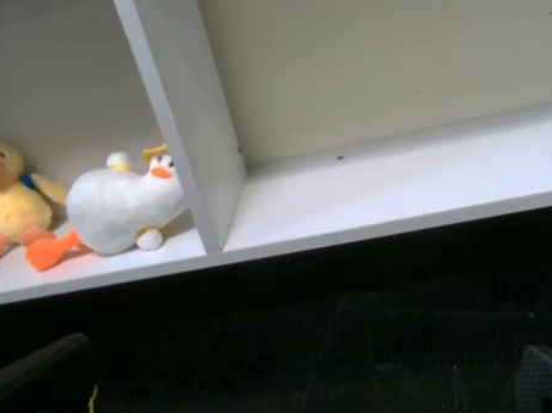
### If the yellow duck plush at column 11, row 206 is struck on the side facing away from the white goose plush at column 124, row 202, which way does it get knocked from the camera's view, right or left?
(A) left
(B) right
B

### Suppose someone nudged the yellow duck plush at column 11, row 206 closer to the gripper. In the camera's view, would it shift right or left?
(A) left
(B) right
B

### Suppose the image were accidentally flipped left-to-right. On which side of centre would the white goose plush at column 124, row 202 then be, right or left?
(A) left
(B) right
B

